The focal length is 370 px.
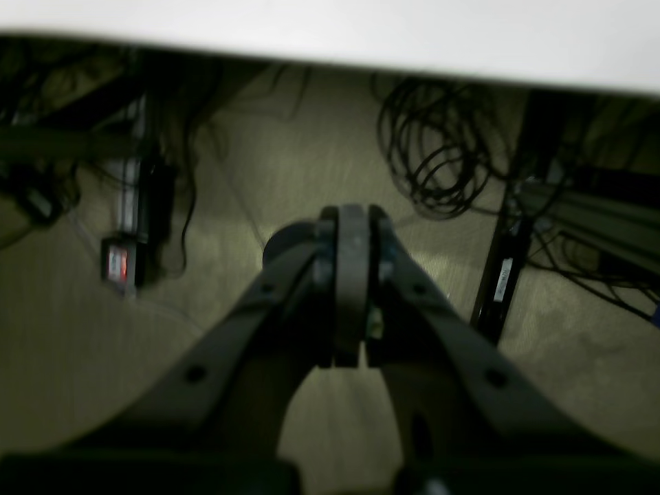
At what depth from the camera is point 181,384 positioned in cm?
6.2

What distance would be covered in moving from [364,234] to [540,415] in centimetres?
5.7

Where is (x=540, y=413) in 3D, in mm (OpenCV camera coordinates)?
(32, 25, 54)

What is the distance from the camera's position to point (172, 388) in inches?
2.41

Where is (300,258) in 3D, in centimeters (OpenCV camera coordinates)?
(-0.7, 0.3, 9.7)

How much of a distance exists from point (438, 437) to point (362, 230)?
2.04 inches

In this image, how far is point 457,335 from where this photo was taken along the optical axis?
6.9 centimetres

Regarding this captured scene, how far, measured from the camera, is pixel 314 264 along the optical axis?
0.10m

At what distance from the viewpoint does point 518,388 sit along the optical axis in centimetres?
5.8

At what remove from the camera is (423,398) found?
77 millimetres

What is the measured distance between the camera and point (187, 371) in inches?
2.55

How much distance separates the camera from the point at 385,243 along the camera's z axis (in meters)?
0.10

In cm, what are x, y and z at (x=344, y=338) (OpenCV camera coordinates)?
(0.4, 2.4, 9.9)

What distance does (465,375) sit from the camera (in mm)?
60
